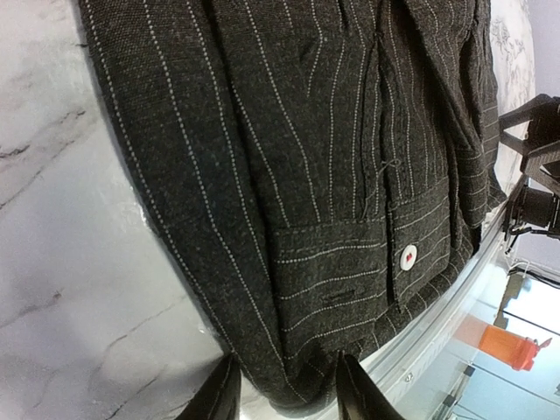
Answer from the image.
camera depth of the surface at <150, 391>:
7.5cm
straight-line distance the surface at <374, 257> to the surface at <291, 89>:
6.4cm
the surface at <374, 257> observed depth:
10.1cm
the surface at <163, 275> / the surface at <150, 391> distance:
4.2cm
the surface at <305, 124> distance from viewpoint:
7.5cm
